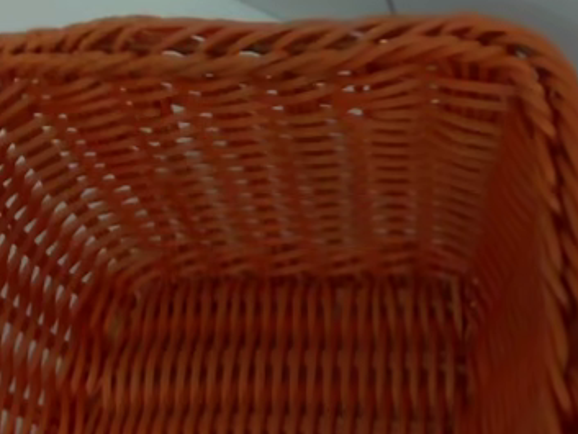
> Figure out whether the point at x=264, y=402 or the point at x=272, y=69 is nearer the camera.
The point at x=272, y=69.
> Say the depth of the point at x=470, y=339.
Around 11.8 inches.
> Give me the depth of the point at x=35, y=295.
Around 13.0 inches.
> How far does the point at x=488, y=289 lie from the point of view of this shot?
Around 11.6 inches.
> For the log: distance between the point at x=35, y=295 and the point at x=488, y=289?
Around 5.7 inches.
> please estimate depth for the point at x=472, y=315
Around 12.0 inches.
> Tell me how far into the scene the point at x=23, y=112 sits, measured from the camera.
Around 11.8 inches.
